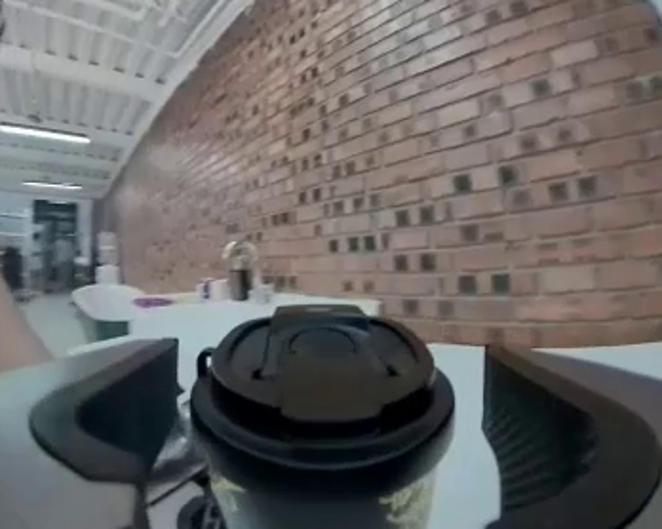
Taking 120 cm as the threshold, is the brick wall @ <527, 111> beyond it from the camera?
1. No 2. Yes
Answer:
1.
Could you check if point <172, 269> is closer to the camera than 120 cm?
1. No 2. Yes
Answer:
1.
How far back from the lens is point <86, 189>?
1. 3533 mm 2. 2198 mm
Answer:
1.
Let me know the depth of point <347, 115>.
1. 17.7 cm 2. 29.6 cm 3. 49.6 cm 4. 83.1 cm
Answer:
4.
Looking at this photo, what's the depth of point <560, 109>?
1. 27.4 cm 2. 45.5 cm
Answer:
2.
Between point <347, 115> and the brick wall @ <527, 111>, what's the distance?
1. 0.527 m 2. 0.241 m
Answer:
1.
